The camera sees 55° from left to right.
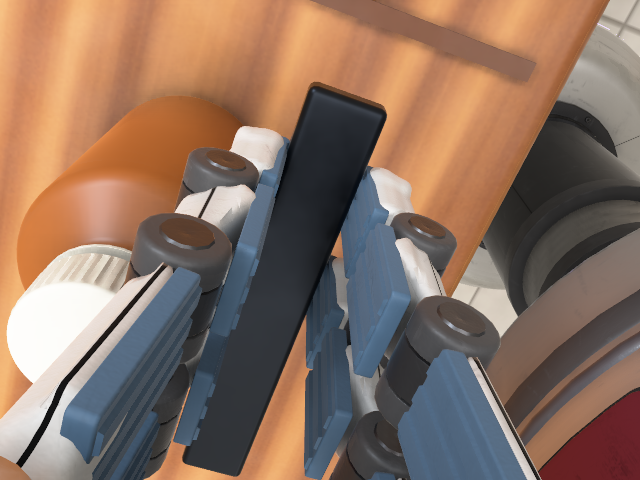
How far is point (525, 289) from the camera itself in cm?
52.9

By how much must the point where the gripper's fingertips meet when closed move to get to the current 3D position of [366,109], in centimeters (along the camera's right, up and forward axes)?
(1.7, 3.7, -0.5)

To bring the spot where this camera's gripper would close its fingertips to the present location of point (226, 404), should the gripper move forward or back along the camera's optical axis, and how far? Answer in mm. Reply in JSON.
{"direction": "forward", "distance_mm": 37}

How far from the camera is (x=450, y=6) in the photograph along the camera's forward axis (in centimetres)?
24.2

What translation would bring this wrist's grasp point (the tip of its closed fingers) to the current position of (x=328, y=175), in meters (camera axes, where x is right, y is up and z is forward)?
(0.008, 0.022, 0.002)

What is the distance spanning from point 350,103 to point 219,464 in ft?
0.407

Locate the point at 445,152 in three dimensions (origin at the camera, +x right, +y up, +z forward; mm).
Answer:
(55, 39, 269)

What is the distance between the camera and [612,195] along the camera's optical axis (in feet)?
1.634

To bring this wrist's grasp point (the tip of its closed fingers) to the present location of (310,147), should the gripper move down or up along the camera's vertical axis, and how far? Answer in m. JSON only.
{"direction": "up", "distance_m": 0.028}

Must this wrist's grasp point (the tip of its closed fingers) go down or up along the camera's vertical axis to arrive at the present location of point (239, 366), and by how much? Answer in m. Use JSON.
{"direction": "down", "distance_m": 0.031}

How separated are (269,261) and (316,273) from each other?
0.013 metres

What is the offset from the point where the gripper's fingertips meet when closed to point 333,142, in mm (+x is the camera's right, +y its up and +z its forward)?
(9, 30, -1)

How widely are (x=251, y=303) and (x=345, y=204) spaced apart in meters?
0.039

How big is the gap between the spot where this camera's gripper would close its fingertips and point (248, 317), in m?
0.030

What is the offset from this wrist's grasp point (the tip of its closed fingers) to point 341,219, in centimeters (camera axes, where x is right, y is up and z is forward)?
(1.2, 1.1, 0.8)

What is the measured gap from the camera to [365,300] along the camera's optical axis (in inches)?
4.54

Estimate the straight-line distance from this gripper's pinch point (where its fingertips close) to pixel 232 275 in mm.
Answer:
48

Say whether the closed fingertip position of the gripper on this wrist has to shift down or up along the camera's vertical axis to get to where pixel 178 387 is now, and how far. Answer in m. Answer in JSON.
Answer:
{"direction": "down", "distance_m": 0.019}

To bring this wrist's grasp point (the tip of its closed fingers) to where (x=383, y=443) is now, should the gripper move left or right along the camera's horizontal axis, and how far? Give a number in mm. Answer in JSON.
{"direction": "right", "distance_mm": 18}

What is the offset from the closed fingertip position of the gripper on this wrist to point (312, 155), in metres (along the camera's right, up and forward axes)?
(0.004, 0.027, 0.000)
